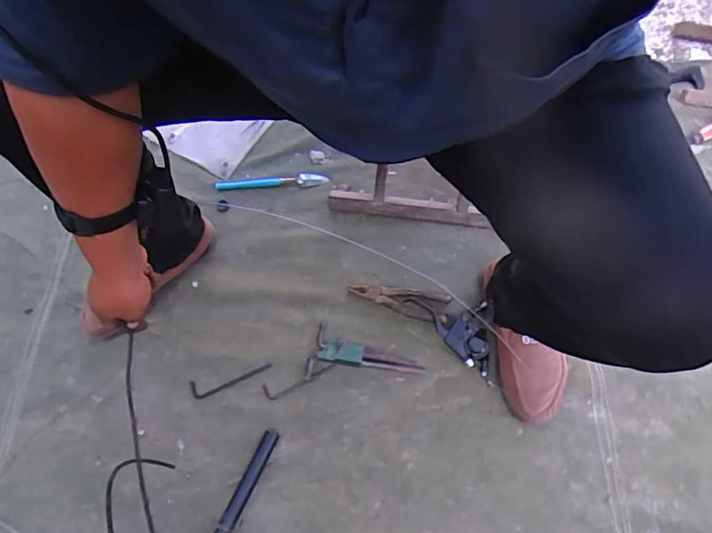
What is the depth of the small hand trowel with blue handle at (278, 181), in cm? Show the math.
Endpoints: (214, 183), (329, 179)
True size ≈ 21.5 cm
Size in pixels = sqrt((329 - 214)^2 + (183 - 179)^2) = 115 px
Focal length ≈ 480 px
Depth = focal length * true size / size in pixels = 480 * 21.5 / 115 = 89.7 cm
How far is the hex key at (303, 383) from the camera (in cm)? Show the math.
Endpoints: (262, 389), (335, 366)
True size ≈ 12.0 cm
Size in pixels = sqrt((335 - 262)^2 + (389 - 366)^2) = 77 px
Depth = focal length * true size / size in pixels = 480 * 12.0 / 77 = 74.8 cm
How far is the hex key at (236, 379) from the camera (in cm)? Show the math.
Endpoints: (189, 385), (271, 367)
True size ≈ 13.1 cm
Size in pixels = sqrt((271 - 189)^2 + (385 - 367)^2) = 84 px
Depth = focal length * true size / size in pixels = 480 * 13.1 / 84 = 74.9 cm
